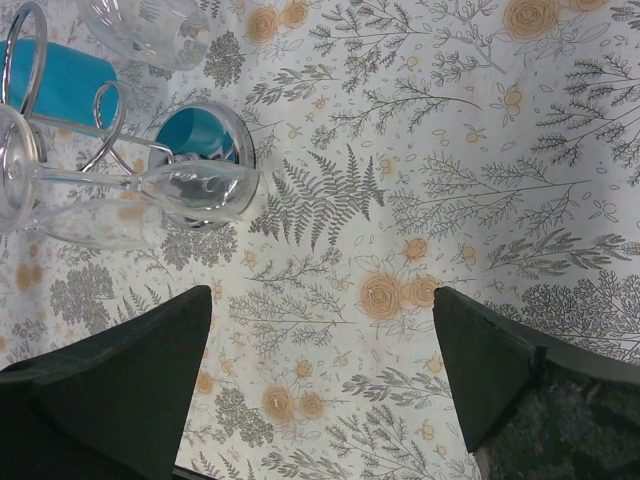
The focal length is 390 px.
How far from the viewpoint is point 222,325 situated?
457 millimetres

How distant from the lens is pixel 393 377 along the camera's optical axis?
1.208 ft

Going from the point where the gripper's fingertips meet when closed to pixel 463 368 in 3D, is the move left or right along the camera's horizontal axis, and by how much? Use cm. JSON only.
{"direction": "right", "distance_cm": 4.3}

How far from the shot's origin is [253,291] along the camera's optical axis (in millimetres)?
436

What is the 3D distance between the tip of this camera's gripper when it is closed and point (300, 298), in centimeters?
26.4

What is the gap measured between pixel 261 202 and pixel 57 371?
1.198 feet

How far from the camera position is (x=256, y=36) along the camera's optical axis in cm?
42.4

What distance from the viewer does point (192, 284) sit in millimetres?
476

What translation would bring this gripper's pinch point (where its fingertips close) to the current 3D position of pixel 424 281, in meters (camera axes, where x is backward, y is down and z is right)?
(-0.204, 0.015, 0.092)

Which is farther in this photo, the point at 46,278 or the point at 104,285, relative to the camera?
the point at 46,278

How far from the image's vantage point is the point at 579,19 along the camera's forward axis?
29.6 centimetres

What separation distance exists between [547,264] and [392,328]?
14.2 centimetres

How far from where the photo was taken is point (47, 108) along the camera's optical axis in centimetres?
38.9

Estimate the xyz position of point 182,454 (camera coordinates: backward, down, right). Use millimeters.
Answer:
(-491, 266, -179)

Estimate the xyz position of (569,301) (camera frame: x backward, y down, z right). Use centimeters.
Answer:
(-30.4, 4.5, 19.3)

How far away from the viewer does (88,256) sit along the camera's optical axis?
562 mm

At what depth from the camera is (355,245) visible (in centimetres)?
38.1

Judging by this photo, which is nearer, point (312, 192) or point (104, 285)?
point (312, 192)

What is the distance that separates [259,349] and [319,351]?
2.94 inches

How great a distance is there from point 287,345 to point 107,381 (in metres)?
0.35

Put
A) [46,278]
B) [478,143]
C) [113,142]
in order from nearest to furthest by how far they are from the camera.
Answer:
[113,142] < [478,143] < [46,278]

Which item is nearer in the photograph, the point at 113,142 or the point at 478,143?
the point at 113,142

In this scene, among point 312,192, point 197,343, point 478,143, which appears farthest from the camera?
point 312,192

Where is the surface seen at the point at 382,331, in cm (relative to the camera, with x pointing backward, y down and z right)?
(-37.2, 8.3, 5.6)

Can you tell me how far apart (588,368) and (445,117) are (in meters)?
0.31

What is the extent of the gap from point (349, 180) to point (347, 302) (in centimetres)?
12.0

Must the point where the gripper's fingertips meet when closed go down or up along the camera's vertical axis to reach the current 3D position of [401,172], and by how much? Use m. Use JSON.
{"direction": "up", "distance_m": 0.085}
